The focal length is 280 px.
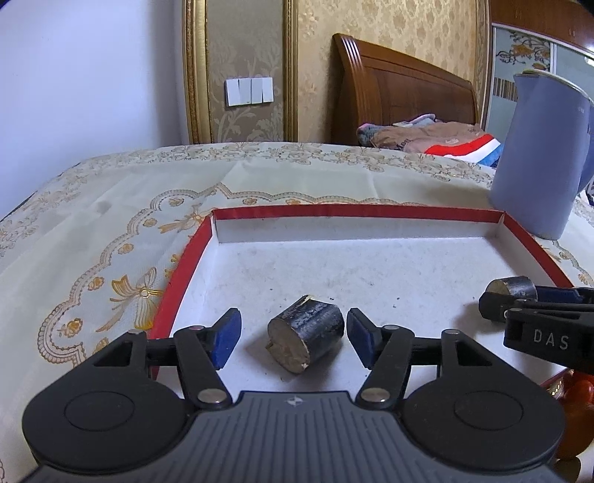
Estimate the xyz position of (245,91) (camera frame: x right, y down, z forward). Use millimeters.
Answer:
(-159, -506, 800)

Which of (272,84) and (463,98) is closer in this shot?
(272,84)

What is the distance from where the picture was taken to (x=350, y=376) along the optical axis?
150mm

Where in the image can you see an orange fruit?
(575, 416)

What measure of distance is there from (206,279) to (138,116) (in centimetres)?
77.6

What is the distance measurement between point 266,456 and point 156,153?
0.623m

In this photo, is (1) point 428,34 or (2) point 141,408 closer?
(2) point 141,408

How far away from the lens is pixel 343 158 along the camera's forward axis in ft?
1.551

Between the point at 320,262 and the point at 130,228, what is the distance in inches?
8.53

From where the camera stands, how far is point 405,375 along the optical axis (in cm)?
6.9

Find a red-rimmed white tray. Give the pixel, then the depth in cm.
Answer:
[282, 212], 24.4 cm

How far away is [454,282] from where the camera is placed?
0.211 metres

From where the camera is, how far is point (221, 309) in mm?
191

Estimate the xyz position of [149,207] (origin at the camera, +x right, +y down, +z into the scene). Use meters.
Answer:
(-0.187, -0.051, 0.321)

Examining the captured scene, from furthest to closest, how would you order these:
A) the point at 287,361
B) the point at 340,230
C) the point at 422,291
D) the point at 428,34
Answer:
the point at 428,34 > the point at 340,230 > the point at 422,291 > the point at 287,361

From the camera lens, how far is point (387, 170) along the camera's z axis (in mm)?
432

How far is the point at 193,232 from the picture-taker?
26.4 centimetres

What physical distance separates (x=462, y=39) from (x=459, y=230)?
2.512 m

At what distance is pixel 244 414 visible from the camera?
0.054 metres

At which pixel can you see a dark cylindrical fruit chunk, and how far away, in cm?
[306,342], 13.5 cm
